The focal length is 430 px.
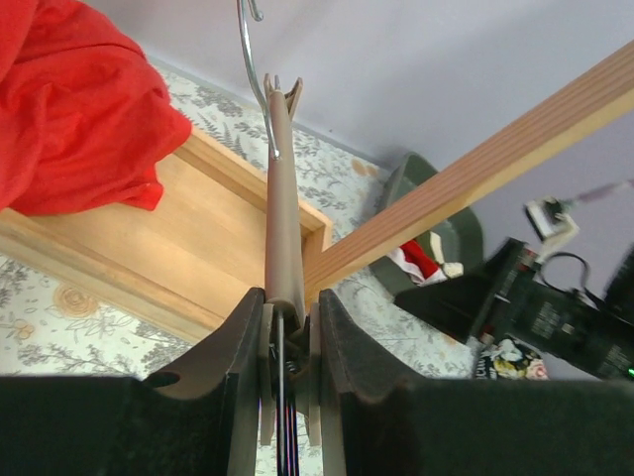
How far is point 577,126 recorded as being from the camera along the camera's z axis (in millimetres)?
315

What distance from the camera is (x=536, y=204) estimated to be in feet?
1.346

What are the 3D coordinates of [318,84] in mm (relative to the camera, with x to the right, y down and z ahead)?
(1, -260, 725)

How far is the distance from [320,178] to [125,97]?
35.7 cm

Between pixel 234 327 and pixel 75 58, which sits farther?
pixel 75 58

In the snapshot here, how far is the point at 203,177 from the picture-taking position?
558 mm

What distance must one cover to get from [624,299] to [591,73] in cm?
18.1

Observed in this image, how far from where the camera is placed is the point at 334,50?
0.669 metres

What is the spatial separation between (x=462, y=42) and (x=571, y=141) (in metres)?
0.450

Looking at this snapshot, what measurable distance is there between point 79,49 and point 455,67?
23.11 inches

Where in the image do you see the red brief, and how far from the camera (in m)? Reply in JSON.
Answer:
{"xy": [420, 260], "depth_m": 0.637}

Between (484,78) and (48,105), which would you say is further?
(484,78)

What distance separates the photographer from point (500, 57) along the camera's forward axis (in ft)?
2.435

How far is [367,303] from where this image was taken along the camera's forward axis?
660mm

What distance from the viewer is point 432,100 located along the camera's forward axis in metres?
0.809

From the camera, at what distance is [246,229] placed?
1.843 ft

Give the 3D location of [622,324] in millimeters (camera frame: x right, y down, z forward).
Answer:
(258, 73, 368)

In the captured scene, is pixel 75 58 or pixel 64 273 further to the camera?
pixel 75 58

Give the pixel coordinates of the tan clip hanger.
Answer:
(283,229)
